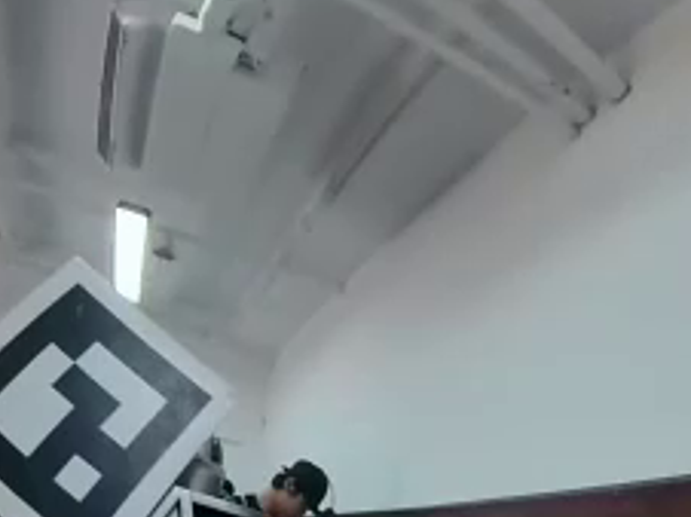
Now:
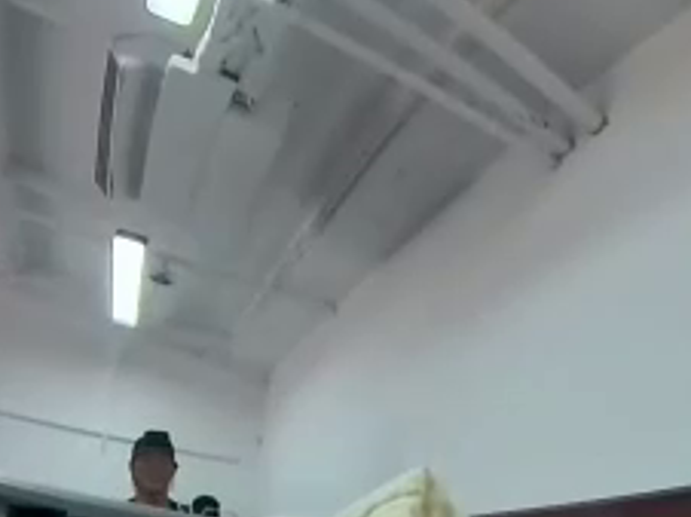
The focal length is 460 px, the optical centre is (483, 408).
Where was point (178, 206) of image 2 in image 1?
[182, 176]
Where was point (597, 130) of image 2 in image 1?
[620, 98]
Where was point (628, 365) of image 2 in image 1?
[653, 340]
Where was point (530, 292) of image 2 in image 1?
[547, 264]
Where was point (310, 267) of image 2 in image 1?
[318, 243]
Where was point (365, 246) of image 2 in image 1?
[375, 219]
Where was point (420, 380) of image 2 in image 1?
[429, 358]
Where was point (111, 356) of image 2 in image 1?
hidden
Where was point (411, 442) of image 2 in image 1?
[418, 422]
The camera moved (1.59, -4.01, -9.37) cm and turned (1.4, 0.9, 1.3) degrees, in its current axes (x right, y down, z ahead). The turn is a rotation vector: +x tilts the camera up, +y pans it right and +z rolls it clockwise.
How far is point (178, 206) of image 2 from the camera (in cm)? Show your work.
Same point in image 1: (182, 176)
Lens distortion: too large to triangulate
Depth ≈ 184.8 cm
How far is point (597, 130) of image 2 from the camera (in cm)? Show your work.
Same point in image 1: (620, 98)
Lens distortion: too large to triangulate
Depth ≈ 161.7 cm
